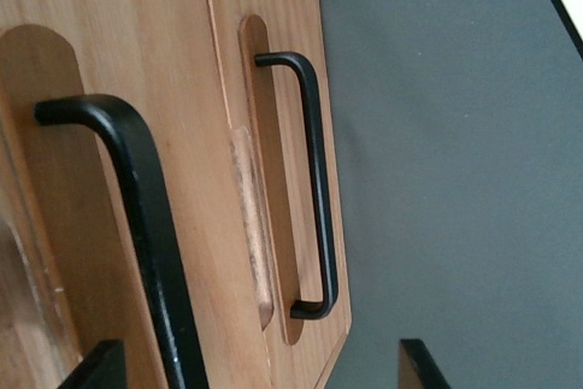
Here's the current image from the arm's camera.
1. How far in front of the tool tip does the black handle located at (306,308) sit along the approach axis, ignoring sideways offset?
145 millimetres
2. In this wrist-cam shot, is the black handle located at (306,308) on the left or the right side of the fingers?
right
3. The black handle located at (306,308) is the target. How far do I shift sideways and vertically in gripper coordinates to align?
22 millimetres right / 44 millimetres down
